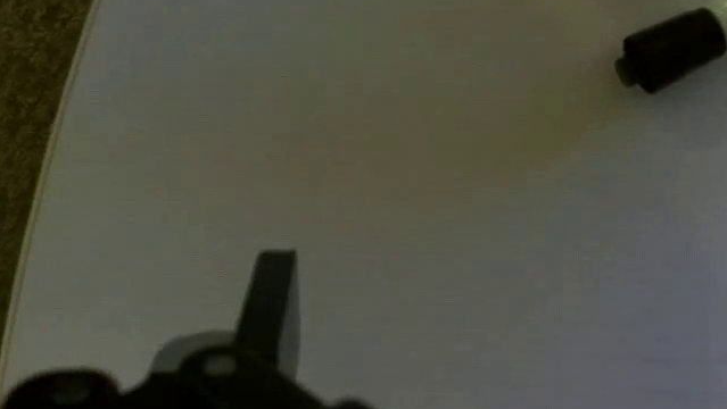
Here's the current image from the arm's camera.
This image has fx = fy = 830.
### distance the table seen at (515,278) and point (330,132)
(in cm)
7.1 cm

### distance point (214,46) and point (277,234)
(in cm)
6.1 cm

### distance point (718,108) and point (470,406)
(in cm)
11.6 cm

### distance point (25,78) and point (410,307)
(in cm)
88.2 cm

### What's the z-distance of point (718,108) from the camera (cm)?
24.5 cm

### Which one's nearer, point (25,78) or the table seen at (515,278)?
the table seen at (515,278)

